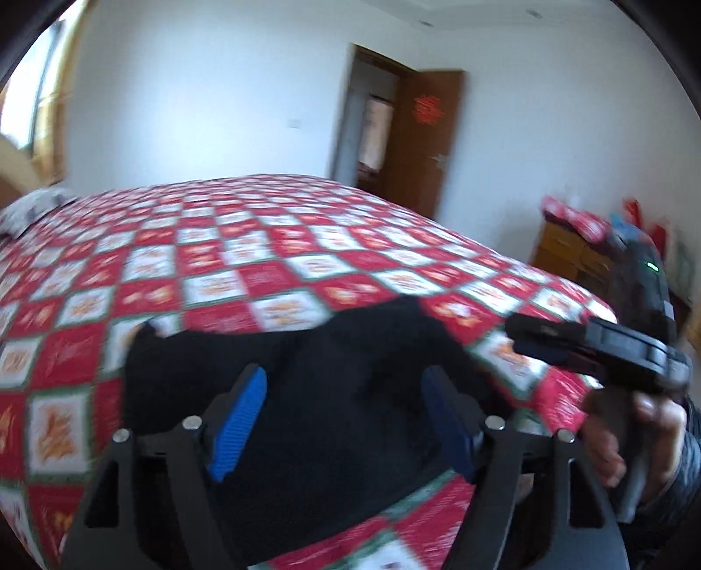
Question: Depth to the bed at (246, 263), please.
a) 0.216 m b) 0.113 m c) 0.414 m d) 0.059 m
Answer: c

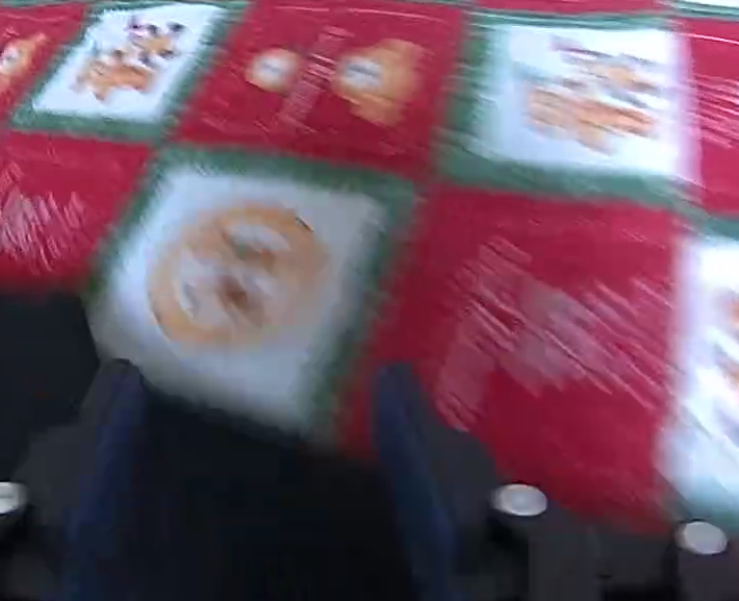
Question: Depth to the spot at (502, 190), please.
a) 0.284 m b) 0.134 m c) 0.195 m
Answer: c

